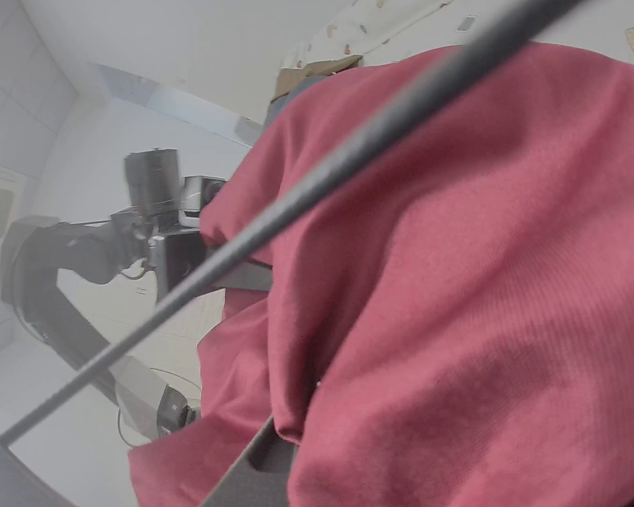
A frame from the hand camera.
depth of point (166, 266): 0.15 m.
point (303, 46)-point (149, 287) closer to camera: Point (303, 46).
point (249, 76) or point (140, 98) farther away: Point (140, 98).
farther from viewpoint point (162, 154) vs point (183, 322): Point (183, 322).
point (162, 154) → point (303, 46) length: 1.21 m.
